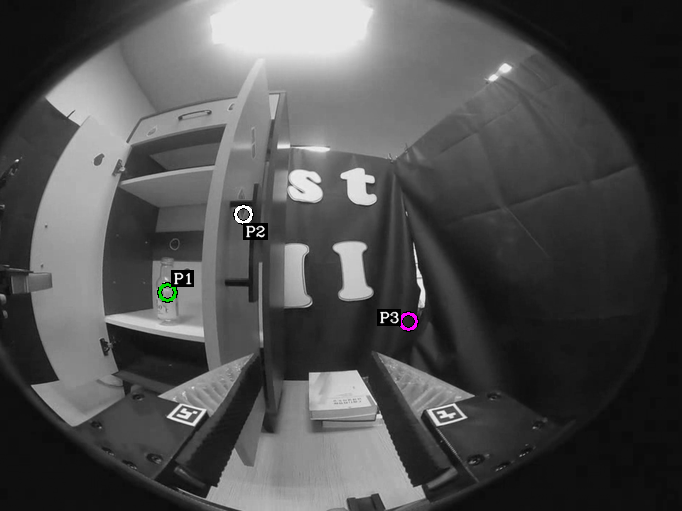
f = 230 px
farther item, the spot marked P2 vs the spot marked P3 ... The spot marked P3.
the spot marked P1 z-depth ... 17.8 inches.
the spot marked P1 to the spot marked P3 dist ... 40.4 inches.
